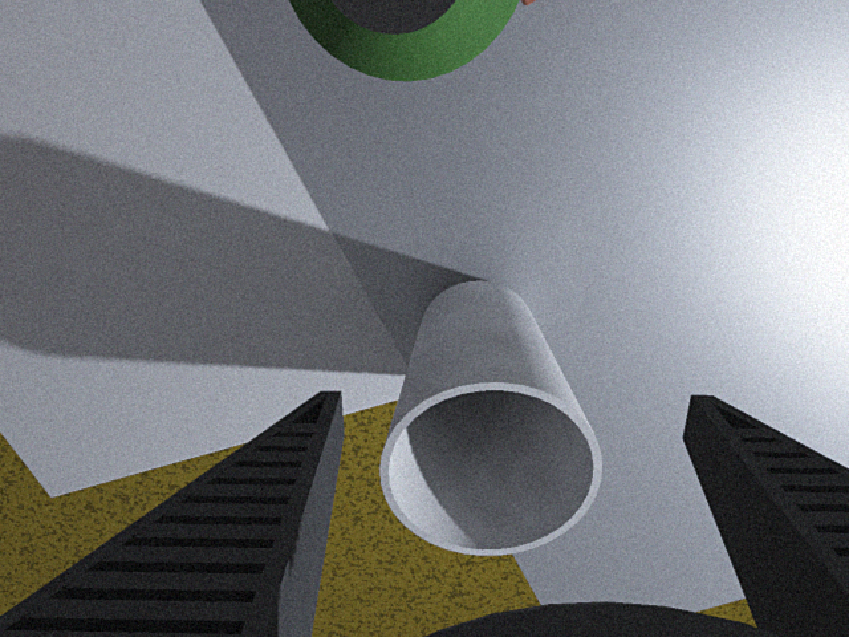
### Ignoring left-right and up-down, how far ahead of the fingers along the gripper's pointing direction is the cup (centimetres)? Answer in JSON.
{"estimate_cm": 12.6}

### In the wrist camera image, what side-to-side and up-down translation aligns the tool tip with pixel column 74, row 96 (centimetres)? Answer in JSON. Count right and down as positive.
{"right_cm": -16.3, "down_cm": -3.6}

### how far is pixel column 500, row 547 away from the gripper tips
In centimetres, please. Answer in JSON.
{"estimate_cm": 13.0}

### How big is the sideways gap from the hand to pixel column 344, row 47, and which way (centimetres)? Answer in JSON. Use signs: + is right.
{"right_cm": -4.0}

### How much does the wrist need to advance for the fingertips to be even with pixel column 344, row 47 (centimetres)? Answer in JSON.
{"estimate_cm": 6.3}

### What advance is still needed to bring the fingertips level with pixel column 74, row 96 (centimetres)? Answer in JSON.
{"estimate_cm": 17.0}

